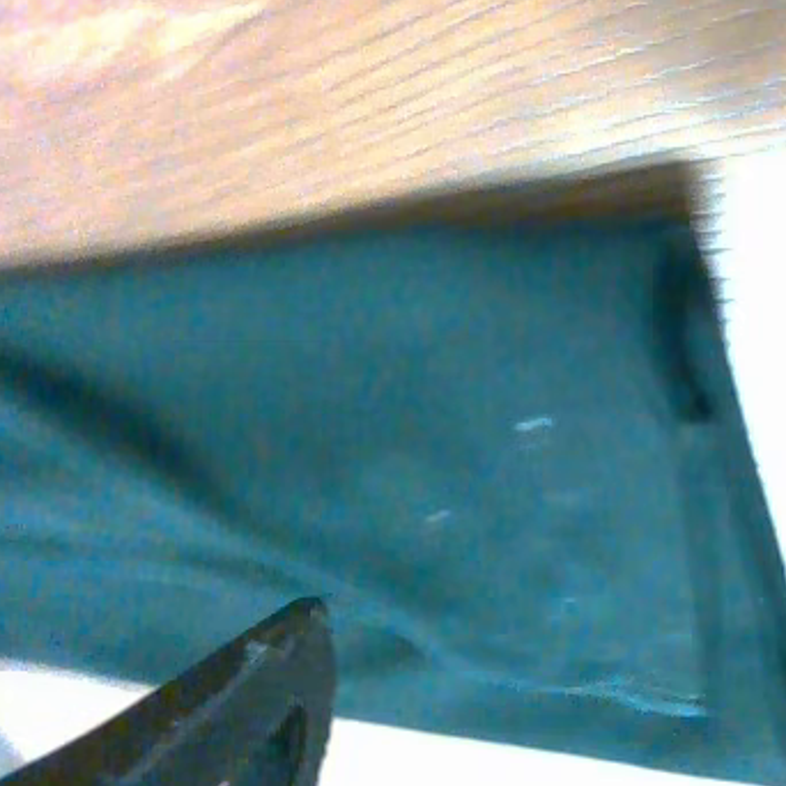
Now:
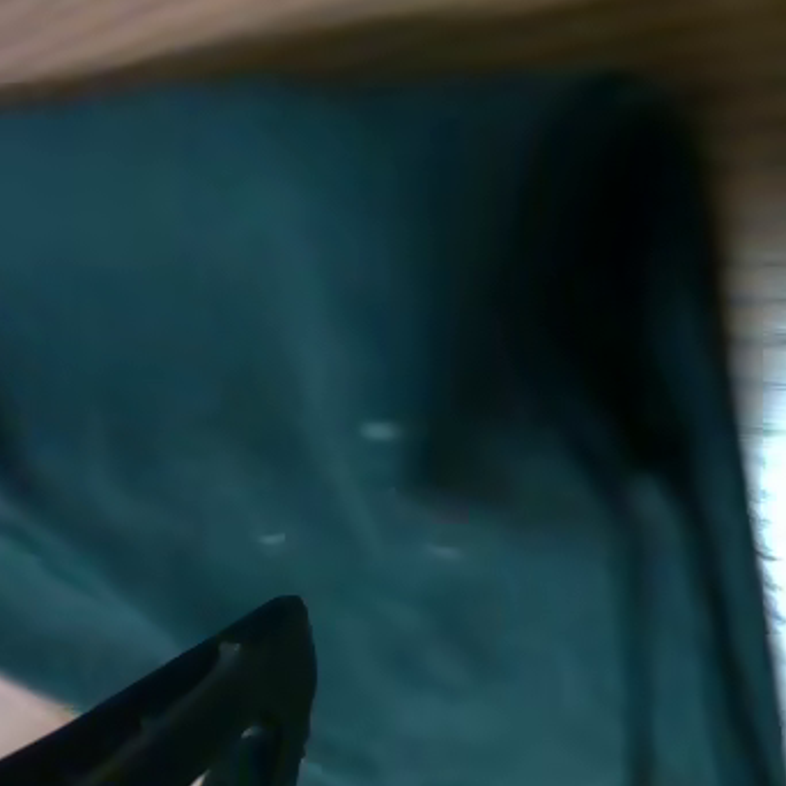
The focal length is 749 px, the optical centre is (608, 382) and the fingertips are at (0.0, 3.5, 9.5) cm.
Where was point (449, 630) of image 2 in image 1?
[575, 548]
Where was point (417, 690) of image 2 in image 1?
[553, 594]
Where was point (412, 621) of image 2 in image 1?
[548, 547]
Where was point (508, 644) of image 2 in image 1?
[615, 548]
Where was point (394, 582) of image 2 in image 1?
[536, 523]
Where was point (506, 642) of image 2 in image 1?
[614, 547]
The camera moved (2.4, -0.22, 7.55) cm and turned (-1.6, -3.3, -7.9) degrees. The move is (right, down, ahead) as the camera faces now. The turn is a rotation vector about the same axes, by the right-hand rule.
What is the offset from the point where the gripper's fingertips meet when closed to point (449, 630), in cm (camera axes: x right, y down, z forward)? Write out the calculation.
In image 1: (575, 548)
Lens distortion: small
Without the rotation = (575, 548) rotated by (1.6, 3.3, 7.9) degrees = (597, 523)
Disparity in x = 597 - 449 = 148 px
Pixels from centre = 597 - 608 = -11 px
Depth = (focal length × move right - pixels from centre × move ahead) / disparity = (749 × 2.4 - (-11) × 7.55) / 148 = (1797.6 - (-83.05)) / 148 = 1880.65 / 148 = 12.7 cm
Right of the camera = (x - centre x) × depth / focal length = (449 - 608) × 12.7 / 749 = -2.7 cm
Down from the camera = (y - centre y) × depth / focal length = (630 - 382) × 12.7 / 749 = 4.2 cm
Offset = (right, down, depth) - fingertips = (-2.7, 4.2, 12.7) - (0.0, 3.5, 9.5) = (-2.7, 0.7, 3.2) cm
Between the fingers? no
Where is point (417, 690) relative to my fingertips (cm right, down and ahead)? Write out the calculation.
In image 1: (553, 594)
Lens distortion: small
Without the rotation = (553, 594) rotated by (1.6, 3.3, 7.9) degrees = (570, 564)
Disparity in x = 570 - 417 = 153 px
Pixels from centre = 570 - 608 = -38 px
Depth = (focal length × move right - pixels from centre × move ahead) / disparity = (749 × 2.4 - (-38) × 7.55) / 153 = (1797.6 - (-286.9)) / 153 = 2084.5 / 153 = 13.6 cm
Right of the camera = (x - centre x) × depth / focal length = (417 - 608) × 13.6 / 749 = -3.5 cm
Down from the camera = (y - centre y) × depth / focal length = (690 - 382) × 13.6 / 749 = 5.6 cm
Offset = (right, down, depth) - fingertips = (-3.5, 5.6, 13.6) - (0.0, 3.5, 9.5) = (-3.5, 2.1, 4.1) cm
Between the fingers? no
